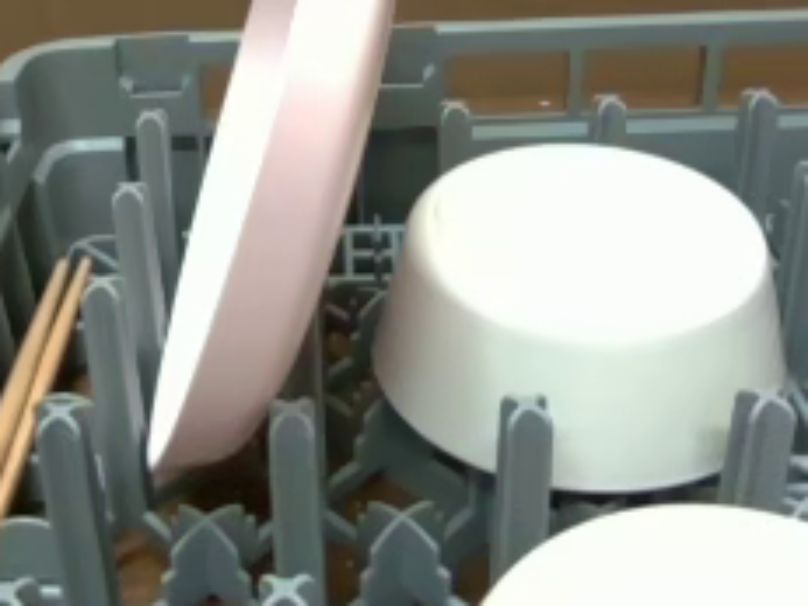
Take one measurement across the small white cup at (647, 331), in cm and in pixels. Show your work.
Actual size ≈ 10.2 cm
Opposite edges: (399, 269), (782, 365)
Size in the image = sqrt((782 - 399)^2 + (365 - 269)^2) = 395 px
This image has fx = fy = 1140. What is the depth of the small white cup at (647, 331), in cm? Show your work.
Distance = focal length * actual size / size in the image = 1140 * 10.2 / 395 = 29.4 cm
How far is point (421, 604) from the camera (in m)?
0.30
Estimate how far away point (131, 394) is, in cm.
32.5
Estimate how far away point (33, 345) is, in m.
0.39
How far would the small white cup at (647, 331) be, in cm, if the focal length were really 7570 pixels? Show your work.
Distance = focal length * actual size / size in the image = 7570 * 10.2 / 395 = 195.5 cm
